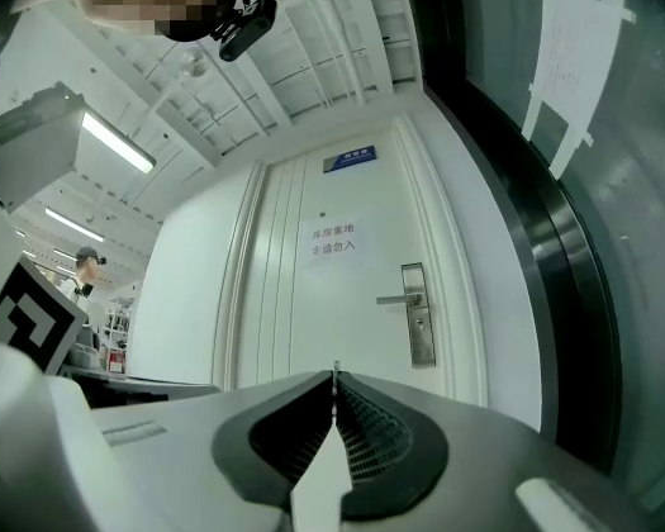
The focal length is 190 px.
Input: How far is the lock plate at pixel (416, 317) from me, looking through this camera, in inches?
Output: approx. 21 inches
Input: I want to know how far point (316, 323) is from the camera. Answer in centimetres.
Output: approx. 67 centimetres
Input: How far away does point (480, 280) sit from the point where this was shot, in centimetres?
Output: approx. 47 centimetres
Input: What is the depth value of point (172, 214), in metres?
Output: approx. 1.69 metres
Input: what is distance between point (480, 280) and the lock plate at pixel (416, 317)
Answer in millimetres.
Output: approx. 227 millimetres
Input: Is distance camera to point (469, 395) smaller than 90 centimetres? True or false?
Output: true
